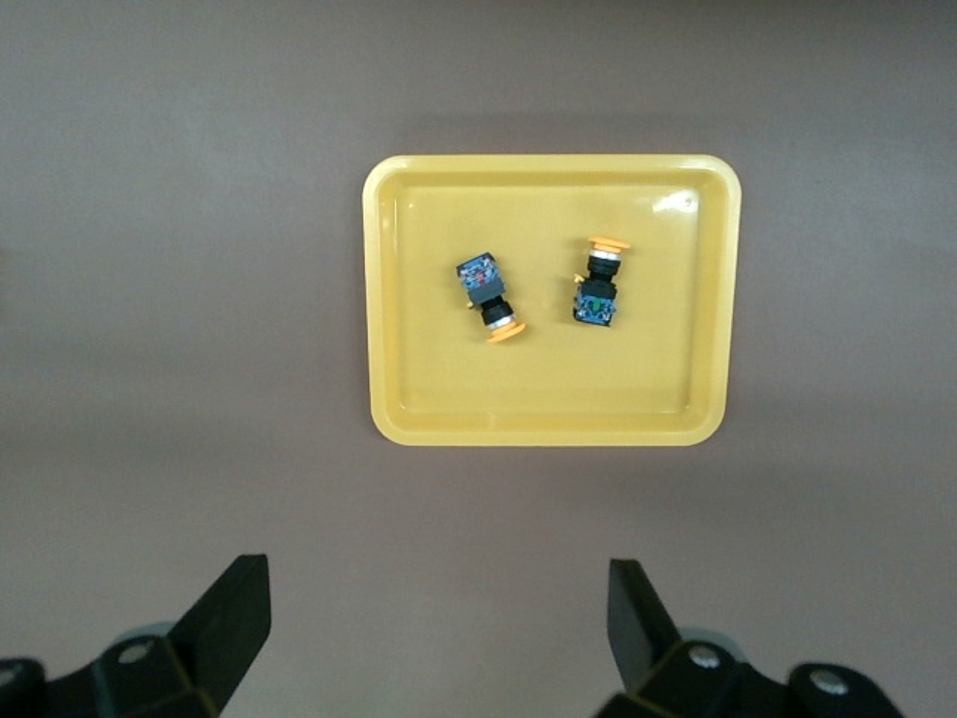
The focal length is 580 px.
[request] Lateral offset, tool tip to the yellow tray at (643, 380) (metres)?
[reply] 0.171 metres right, approximately.
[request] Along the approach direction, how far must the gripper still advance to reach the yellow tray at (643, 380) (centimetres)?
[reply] Approximately 39.8 centimetres.
